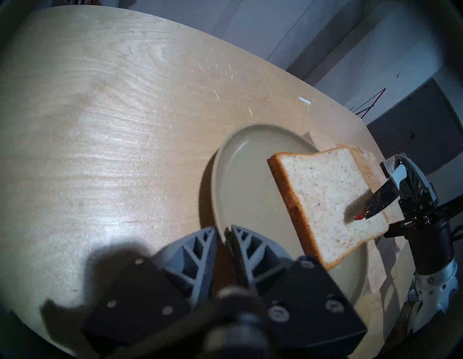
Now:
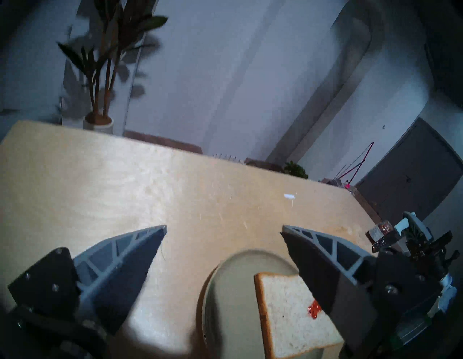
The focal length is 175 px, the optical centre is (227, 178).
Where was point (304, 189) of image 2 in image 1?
[321, 101]
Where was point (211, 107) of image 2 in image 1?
[212, 17]
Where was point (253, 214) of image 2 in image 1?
[261, 105]
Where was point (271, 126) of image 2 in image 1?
[281, 48]
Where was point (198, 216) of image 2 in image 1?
[182, 86]
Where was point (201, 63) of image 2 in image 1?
out of view
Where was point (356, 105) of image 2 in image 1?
[375, 43]
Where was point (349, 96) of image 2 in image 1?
[369, 31]
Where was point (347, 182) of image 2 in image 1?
hidden
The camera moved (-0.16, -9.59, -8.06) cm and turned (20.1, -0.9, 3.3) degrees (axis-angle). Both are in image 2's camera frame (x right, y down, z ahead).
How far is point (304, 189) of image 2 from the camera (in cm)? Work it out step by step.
Same point in image 1: (321, 101)
Lens distortion: too large to triangulate
Estimated depth ≈ 58.0 cm
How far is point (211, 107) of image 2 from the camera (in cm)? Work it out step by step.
Same point in image 1: (212, 17)
Lens distortion: too large to triangulate
Estimated depth ≈ 167.7 cm
